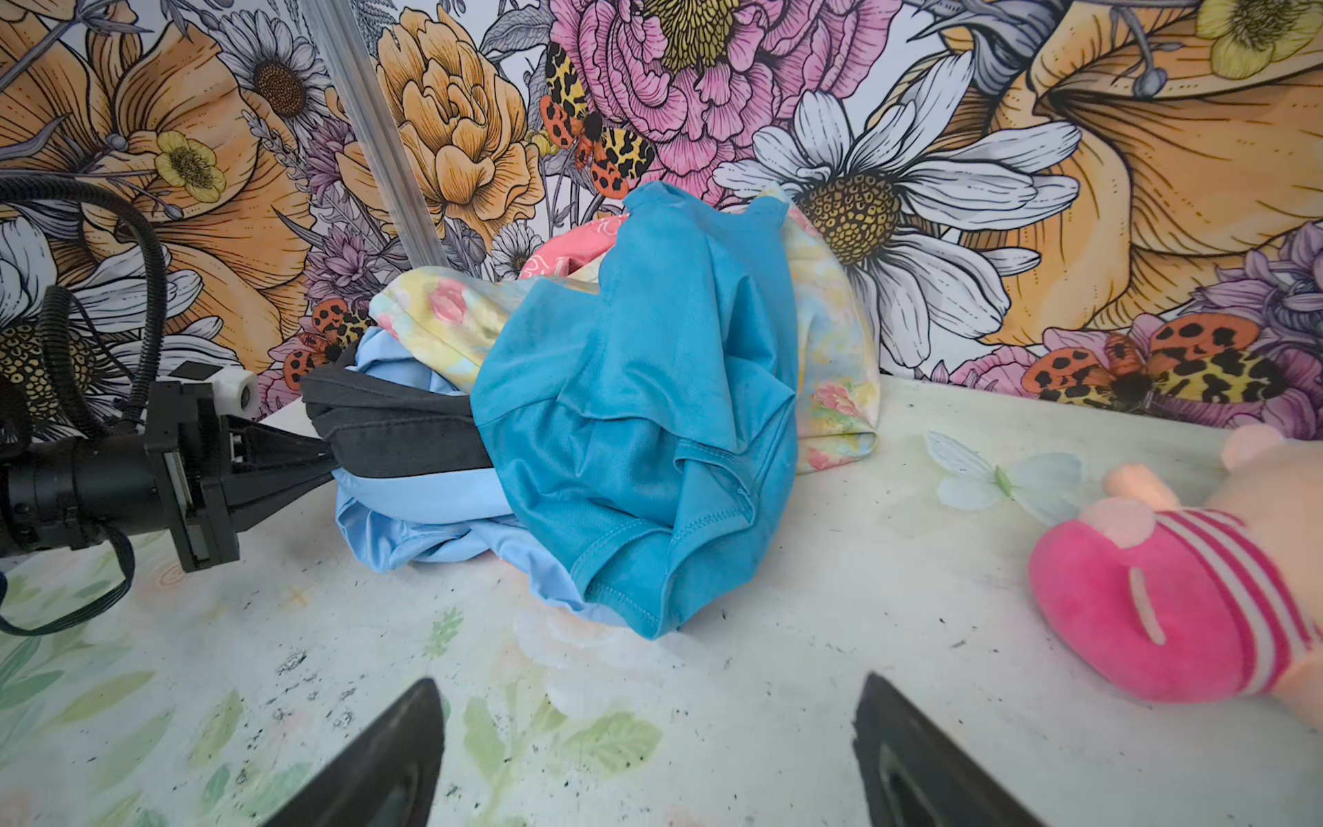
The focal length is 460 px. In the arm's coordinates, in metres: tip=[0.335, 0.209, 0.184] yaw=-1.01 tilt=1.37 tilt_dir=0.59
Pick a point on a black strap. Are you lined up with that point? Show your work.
Black strap: pixel (117, 538)
Going straight down, the gripper lands: below the picture
Gap right in the picture: about -0.311 m
Gap up in the picture: about 0.134 m
Picture right, in the arm's axes = (cos(yaw), sin(yaw)) = (cos(-1.01), sin(-1.01)) = (0.532, -0.847)
Picture up, in the arm's axes = (-sin(yaw), cos(yaw)) = (0.847, 0.532)
Move = gap right * picture right + gap up * picture up = -0.311 * (0.532, -0.847) + 0.134 * (0.847, 0.532) = (-0.052, 0.335) m
New position = tip + move = (0.335, 0.209) + (-0.052, 0.335) = (0.283, 0.544) m
Length of the move = sqrt((-0.052)^2 + 0.335^2) = 0.339 m
Lined up (within 0.02 m)? 0.339 >= 0.02, so no
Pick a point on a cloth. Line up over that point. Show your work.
Cloth: pixel (636, 415)
Going straight down, the gripper lands: below the picture
Gap right in the picture: about -0.012 m
Gap up in the picture: about 0.174 m
Picture right, in the arm's axes = (cos(yaw), sin(yaw)) = (cos(-1.01), sin(-1.01)) = (0.532, -0.847)
Picture up, in the arm's axes = (-sin(yaw), cos(yaw)) = (0.847, 0.532)
Move = gap right * picture right + gap up * picture up = -0.012 * (0.532, -0.847) + 0.174 * (0.847, 0.532) = (0.141, 0.103) m
New position = tip + move = (0.335, 0.209) + (0.141, 0.103) = (0.476, 0.312) m
Length of the move = sqrt(0.141^2 + 0.103^2) = 0.175 m
Lined up before moving (within 0.02 m)? 0.175 >= 0.02, so no
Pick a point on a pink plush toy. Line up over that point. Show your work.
Pink plush toy: pixel (1178, 595)
Going straight down, the gripper lands: below the picture
Gap right in the picture: about 0.228 m
Gap up in the picture: about 0.078 m
Picture right, in the arm's axes = (cos(yaw), sin(yaw)) = (cos(-1.01), sin(-1.01)) = (0.532, -0.847)
Picture up, in the arm's axes = (-sin(yaw), cos(yaw)) = (0.847, 0.532)
Move = gap right * picture right + gap up * picture up = 0.228 * (0.532, -0.847) + 0.078 * (0.847, 0.532) = (0.187, -0.152) m
New position = tip + move = (0.335, 0.209) + (0.187, -0.152) = (0.522, 0.057) m
Length of the move = sqrt(0.187^2 + (-0.152)^2) = 0.241 m
Lined up before moving (within 0.02 m)? 0.241 >= 0.02, so no
